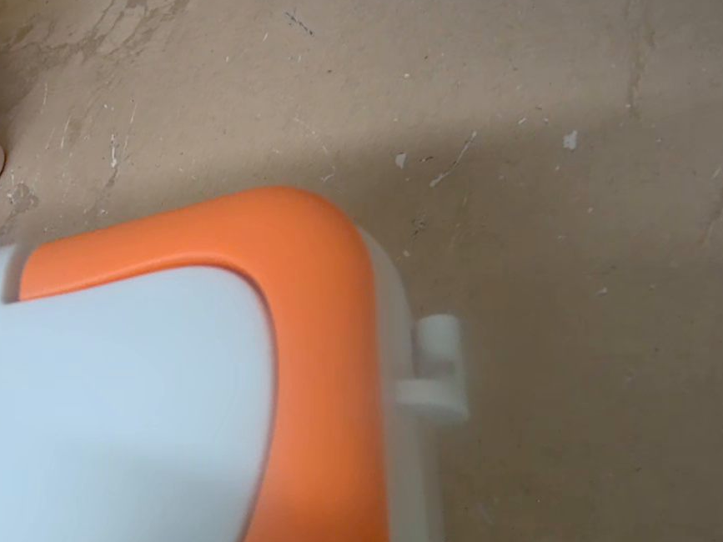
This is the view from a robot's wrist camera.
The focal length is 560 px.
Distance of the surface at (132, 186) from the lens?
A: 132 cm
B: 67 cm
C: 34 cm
C
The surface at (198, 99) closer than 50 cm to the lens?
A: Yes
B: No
A
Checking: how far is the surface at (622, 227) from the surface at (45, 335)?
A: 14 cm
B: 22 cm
B
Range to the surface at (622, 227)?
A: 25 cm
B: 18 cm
A
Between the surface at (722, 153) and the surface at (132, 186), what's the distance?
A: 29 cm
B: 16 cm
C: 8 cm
A
